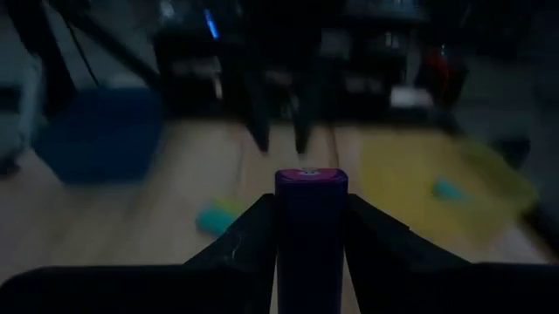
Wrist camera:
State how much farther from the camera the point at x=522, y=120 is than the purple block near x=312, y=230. roughly 234.2cm
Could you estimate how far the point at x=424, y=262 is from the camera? roughly 5.9cm
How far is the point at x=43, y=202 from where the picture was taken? roughly 35.2cm
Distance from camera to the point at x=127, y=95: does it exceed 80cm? no
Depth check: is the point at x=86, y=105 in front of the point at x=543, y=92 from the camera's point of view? yes
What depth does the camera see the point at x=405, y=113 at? roughly 56.8cm
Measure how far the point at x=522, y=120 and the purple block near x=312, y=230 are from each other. roughly 314.7cm
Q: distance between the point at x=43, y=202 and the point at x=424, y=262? roughly 44.1cm
